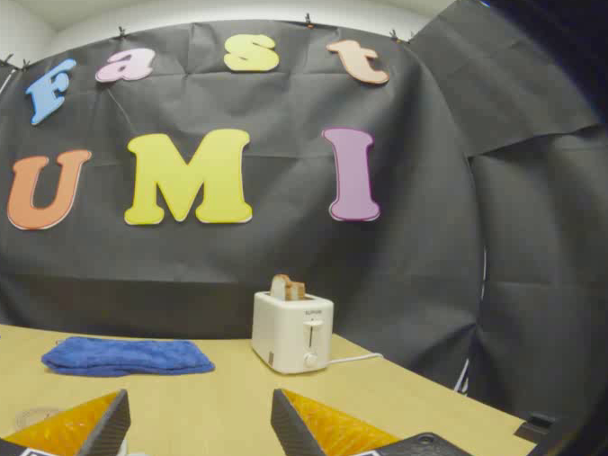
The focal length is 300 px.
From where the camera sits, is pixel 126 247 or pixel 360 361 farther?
pixel 126 247

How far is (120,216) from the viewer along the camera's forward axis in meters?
0.686

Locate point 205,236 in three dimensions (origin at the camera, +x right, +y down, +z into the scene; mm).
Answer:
(-260, 25, 735)

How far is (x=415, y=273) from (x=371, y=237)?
179mm

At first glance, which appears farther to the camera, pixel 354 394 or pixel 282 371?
pixel 282 371

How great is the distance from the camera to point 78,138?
0.710m

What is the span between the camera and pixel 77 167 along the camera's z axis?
2.236 ft

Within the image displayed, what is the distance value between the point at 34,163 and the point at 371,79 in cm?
123.3

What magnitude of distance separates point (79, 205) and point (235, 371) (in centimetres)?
68.5

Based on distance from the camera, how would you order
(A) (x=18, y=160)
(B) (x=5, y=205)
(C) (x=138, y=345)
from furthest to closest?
(A) (x=18, y=160) > (B) (x=5, y=205) > (C) (x=138, y=345)

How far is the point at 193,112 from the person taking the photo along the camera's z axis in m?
0.811

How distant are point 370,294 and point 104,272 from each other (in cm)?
75.1

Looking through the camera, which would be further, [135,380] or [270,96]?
[270,96]

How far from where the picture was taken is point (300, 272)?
778 mm

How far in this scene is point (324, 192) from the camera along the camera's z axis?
800 mm

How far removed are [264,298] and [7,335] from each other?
71.7cm

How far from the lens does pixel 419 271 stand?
0.805 meters

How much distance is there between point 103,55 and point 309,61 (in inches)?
33.23

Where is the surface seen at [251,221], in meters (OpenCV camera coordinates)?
(-0.139, -0.019, 0.765)

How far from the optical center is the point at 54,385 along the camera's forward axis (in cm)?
27.4

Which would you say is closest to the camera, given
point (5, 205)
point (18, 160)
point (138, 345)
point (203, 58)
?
point (138, 345)

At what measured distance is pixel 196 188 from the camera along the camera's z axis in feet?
2.478

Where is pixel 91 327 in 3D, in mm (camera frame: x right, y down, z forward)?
(-572, 310, 590)
